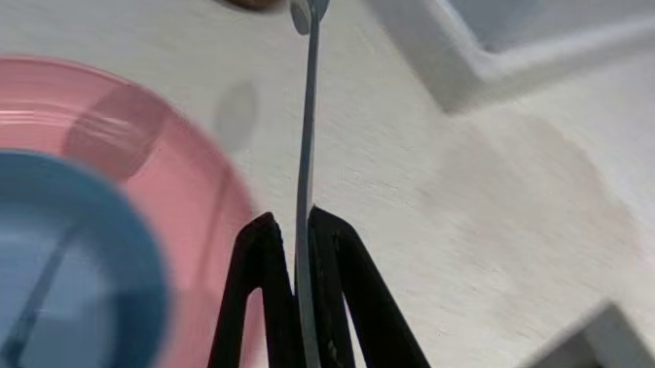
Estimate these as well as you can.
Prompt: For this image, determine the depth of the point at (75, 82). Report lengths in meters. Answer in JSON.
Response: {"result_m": 0.325}

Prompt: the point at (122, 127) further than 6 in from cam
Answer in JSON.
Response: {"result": true}

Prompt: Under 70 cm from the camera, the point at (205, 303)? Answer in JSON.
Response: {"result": true}

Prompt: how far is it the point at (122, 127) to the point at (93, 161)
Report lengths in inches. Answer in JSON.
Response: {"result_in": 1.0}

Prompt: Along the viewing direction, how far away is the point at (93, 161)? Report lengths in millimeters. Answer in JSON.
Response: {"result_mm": 316}

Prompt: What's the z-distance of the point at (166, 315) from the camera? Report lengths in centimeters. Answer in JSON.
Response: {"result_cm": 26.9}

